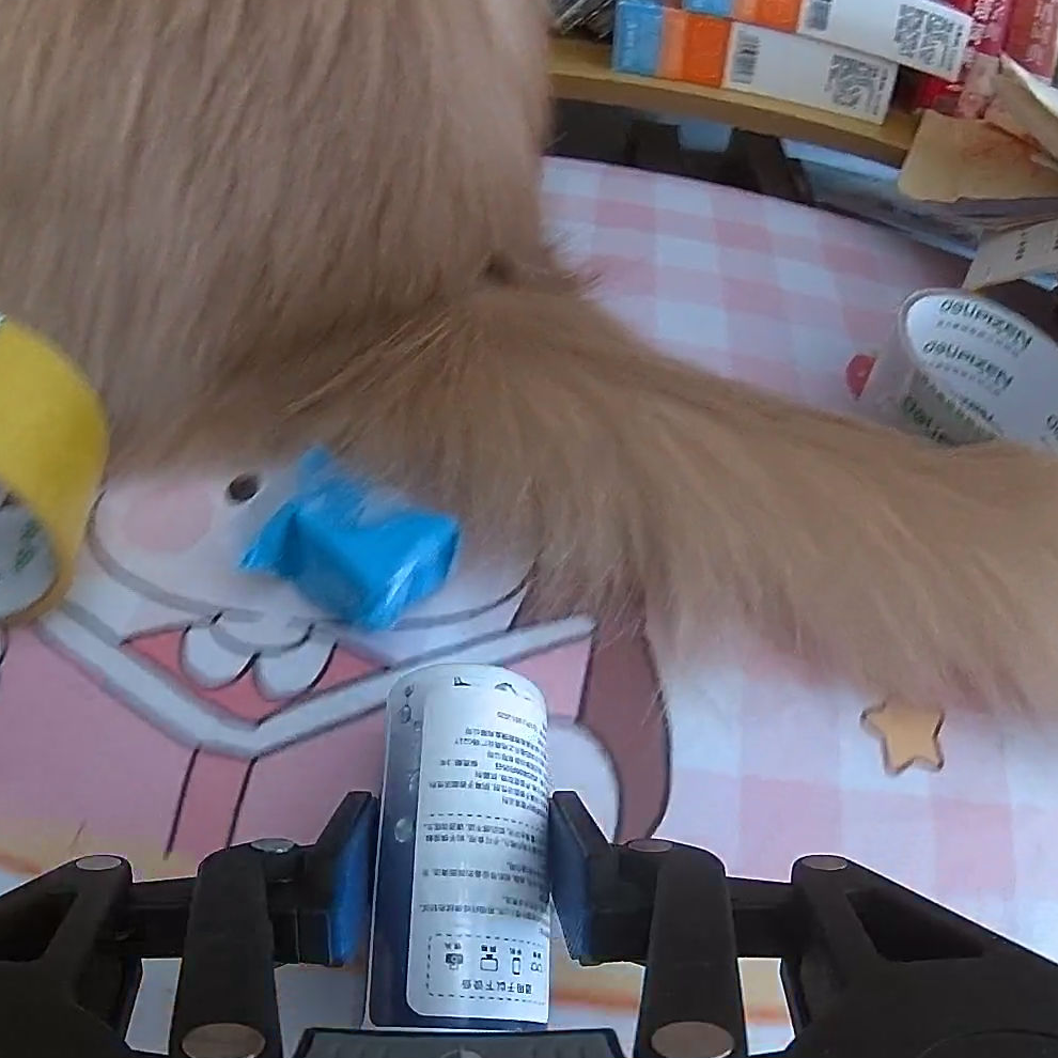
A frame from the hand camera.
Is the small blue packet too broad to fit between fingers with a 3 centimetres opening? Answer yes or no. Yes
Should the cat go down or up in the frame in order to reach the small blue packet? down
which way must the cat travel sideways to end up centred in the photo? right
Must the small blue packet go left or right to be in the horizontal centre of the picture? right
